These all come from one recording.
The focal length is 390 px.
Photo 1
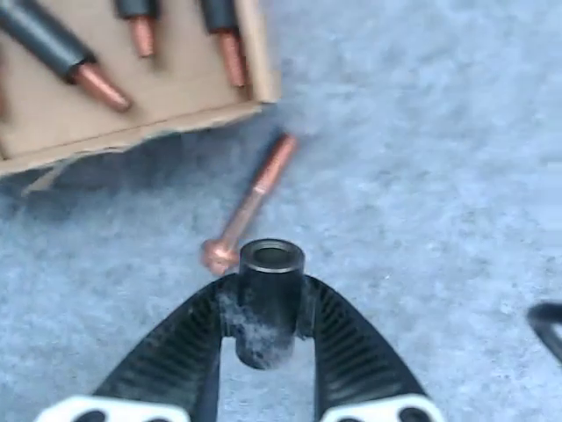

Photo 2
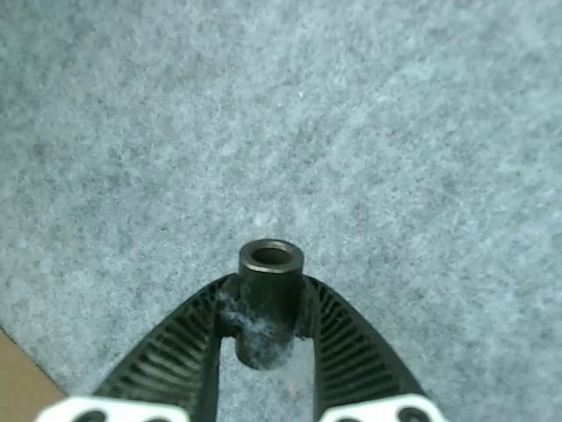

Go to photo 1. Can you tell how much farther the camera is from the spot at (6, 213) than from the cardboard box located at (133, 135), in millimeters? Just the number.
55
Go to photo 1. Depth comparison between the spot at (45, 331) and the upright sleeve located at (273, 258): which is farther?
spot at (45, 331)
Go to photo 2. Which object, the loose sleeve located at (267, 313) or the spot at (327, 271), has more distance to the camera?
spot at (327, 271)
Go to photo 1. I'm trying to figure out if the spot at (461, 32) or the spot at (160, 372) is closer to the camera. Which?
spot at (160, 372)
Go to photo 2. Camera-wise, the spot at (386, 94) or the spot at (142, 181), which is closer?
spot at (386, 94)
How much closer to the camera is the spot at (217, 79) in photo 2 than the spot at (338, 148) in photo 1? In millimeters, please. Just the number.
32
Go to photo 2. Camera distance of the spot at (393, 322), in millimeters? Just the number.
139
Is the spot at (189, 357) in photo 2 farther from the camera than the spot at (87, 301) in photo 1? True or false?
False.
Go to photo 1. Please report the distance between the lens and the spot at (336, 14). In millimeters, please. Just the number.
163
